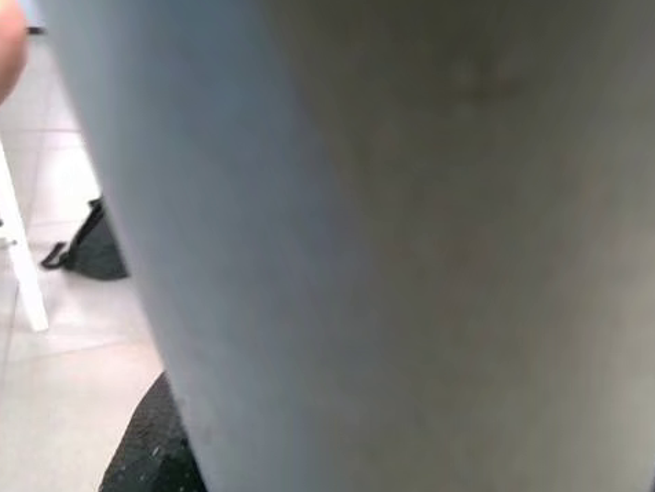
| pixel (222, 386) camera distance | 61mm |
| pixel (509, 263) distance from lens | 47mm |
| range to pixel (7, 36) | 876mm |
